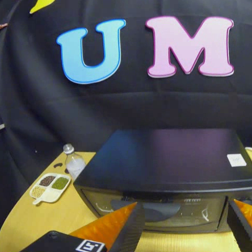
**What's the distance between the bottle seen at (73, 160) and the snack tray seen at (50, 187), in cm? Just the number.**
19.8

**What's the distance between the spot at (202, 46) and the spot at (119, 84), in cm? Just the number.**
40.9

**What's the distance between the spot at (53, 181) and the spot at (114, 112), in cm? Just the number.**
45.2

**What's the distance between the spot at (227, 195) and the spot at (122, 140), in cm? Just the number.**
25.2

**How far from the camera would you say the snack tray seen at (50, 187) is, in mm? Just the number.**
532

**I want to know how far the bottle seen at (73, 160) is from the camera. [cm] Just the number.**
46.0

